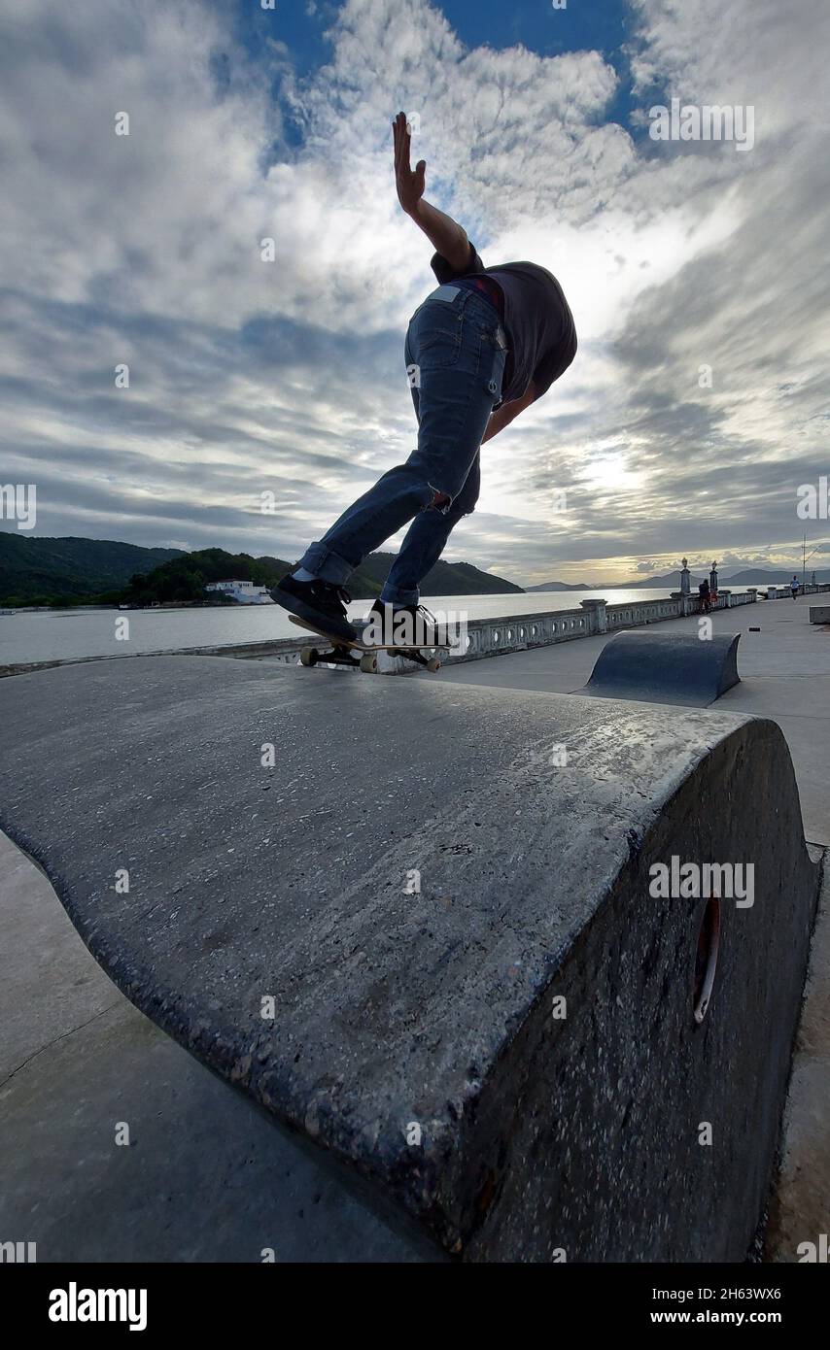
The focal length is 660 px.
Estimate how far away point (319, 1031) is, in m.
0.716
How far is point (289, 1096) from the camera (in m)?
0.684
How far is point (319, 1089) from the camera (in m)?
0.679
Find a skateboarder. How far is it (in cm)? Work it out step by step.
Position in the image: (455, 412)
Endpoints: (353, 634), (499, 266)
Span in pixels = √((499 − 353)² + (634 − 266)²) = 396 px
True span ≈ 110.5 cm
Distance from the camera = focal length × true span / span in pixels = 660 × 110.5 / 396 = 184.2 cm
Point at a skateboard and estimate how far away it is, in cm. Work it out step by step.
Position in the image: (363, 648)
Endpoints: (304, 647), (439, 661)
Span in pixels = √((439 − 304)² + (661 − 647)²) = 136 px
True span ≈ 44.4 cm
Distance from the camera = focal length × true span / span in pixels = 660 × 44.4 / 136 = 215.5 cm
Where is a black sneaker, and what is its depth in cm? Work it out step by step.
Position in the image: (317, 605)
Endpoints: (279, 584), (356, 629)
Span in pixels = √((356 − 279)² + (629 − 584)²) = 89 px
True span ≈ 25.3 cm
Distance from the camera = focal length × true span / span in pixels = 660 × 25.3 / 89 = 187.6 cm
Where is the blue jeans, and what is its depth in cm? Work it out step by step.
Position in the image: (442, 451)
Endpoints: (383, 599), (483, 297)
Span in pixels = √((483 − 383)² + (599 − 297)²) = 318 px
True span ≈ 87.0 cm
Distance from the camera = focal length × true span / span in pixels = 660 × 87.0 / 318 = 180.6 cm
